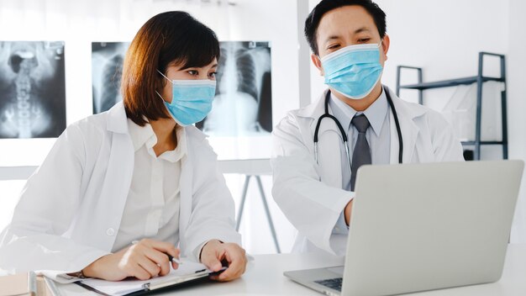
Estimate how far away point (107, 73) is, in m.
2.723
